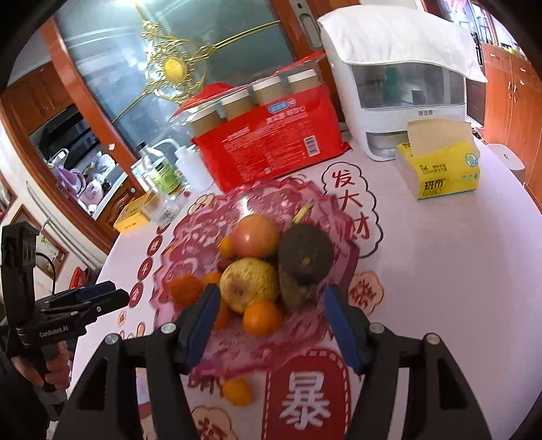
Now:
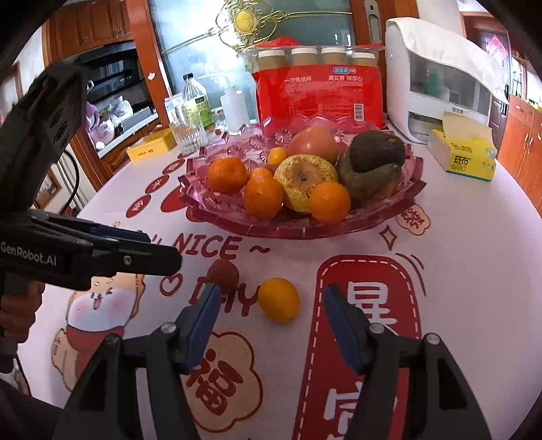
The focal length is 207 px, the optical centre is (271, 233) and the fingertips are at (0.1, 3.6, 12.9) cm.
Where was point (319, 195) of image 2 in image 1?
[249, 318]
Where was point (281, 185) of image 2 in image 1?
[224, 300]
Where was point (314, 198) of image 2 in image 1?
[246, 321]
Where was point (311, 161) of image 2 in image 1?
[242, 276]
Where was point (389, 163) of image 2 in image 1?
[308, 281]
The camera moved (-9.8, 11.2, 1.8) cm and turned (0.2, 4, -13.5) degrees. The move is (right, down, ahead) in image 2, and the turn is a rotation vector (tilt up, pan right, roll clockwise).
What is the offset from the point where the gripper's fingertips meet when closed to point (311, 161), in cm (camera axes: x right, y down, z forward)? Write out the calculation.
Same point in image 1: (242, 276)
Lens distortion: small
Corrected for the turn = (242, 276) rotated by (-0.2, -4, 13.5) degrees = (218, 268)
Shift in y = 268 − 161 = 107 px
Pixels from centre = 268 − 233 = 35 px
Depth = (focal length × move down − pixels from centre × move ahead) ÷ shift = (207 × 11.2 − 35 × 1.8) ÷ 107 = (2318.4 − 63) ÷ 107 = 2255.4 ÷ 107 = 21.1 cm
Right of the camera ≈ 4.3 cm
Down from the camera ≈ -7.7 cm
Offset = (right, down, depth) − fingertips = (4.3, -7.7, 21.1) − (0.1, 3.6, 12.9) = (4.2, -11.3, 8.2) cm
Would closing now pinch that exact spot? no
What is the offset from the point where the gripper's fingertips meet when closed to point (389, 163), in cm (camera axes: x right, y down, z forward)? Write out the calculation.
Same point in image 1: (308, 281)
Lens distortion: too large to triangulate
Estimated depth ≈ 15.9 cm
Right of the camera ≈ 10.7 cm
Down from the camera ≈ -6.4 cm
Offset = (right, down, depth) − fingertips = (10.7, -6.4, 15.9) − (0.1, 3.6, 12.9) = (10.6, -10.0, 3.0) cm
Would closing now pinch that exact spot? no
